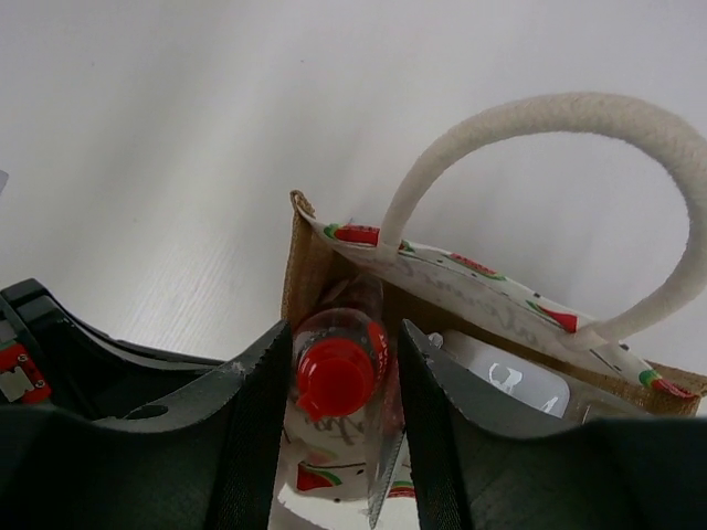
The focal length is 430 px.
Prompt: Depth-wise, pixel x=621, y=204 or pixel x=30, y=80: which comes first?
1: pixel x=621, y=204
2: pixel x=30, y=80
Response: 1: pixel x=621, y=204

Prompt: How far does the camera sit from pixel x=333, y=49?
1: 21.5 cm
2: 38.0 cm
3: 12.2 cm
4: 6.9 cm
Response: 2: 38.0 cm

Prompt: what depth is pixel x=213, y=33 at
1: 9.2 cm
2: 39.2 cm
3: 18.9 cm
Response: 2: 39.2 cm

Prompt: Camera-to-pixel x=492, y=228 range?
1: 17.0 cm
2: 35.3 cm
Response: 2: 35.3 cm

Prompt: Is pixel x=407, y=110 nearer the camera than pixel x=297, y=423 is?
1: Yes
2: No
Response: 2: No

